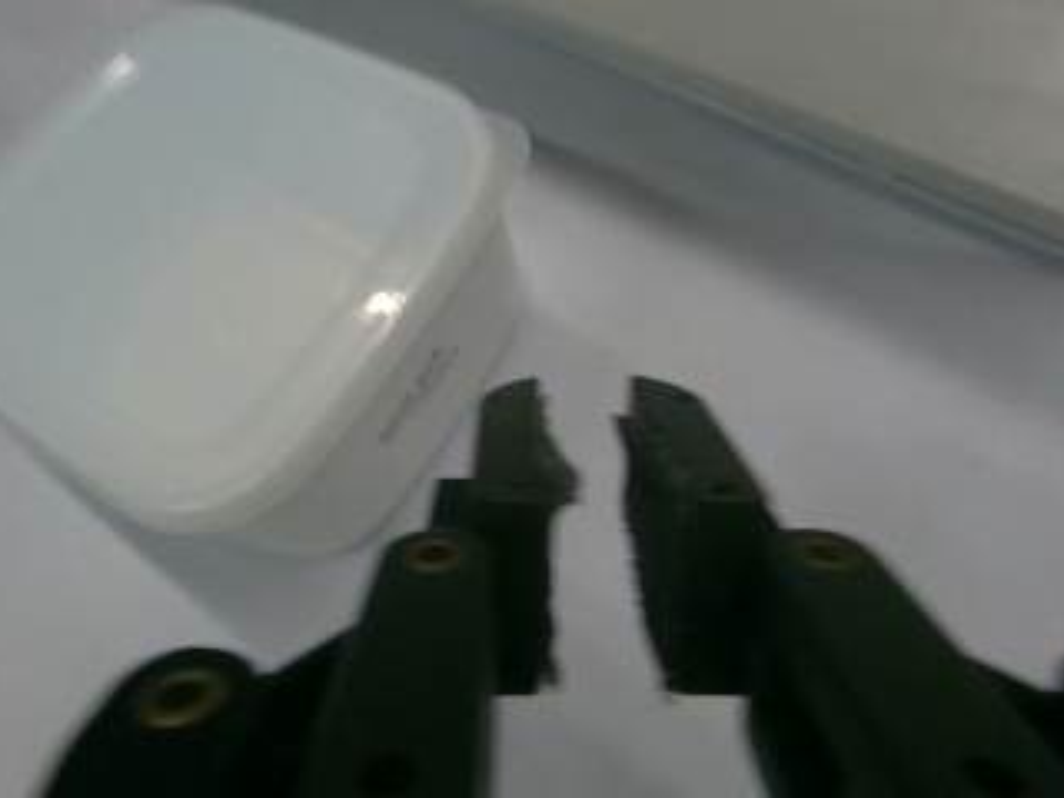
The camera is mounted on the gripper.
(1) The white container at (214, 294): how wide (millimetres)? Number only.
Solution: 127
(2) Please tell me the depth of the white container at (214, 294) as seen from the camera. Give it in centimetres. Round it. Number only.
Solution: 15
